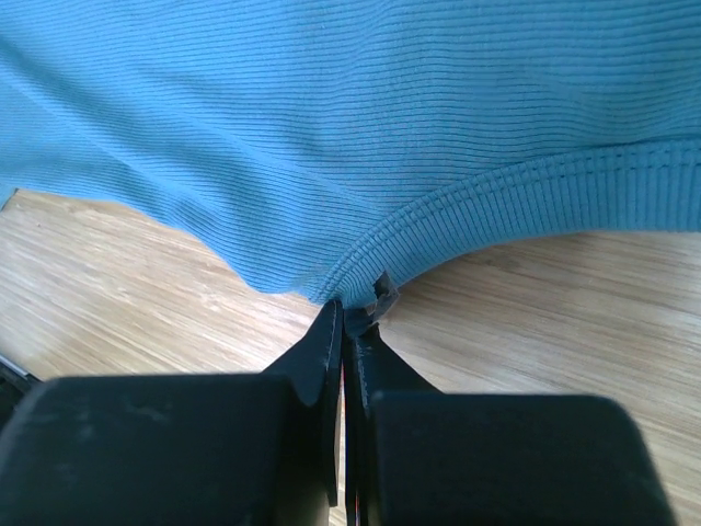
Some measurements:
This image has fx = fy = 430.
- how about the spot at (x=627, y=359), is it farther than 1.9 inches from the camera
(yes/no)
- yes
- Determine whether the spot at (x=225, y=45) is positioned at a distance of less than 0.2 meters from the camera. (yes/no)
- yes
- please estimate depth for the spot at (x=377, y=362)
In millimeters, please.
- 91 millimeters
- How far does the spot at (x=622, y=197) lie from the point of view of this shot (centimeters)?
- 9.4 centimeters
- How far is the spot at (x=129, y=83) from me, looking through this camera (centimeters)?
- 16.4 centimeters
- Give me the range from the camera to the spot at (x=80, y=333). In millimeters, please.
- 308 millimeters
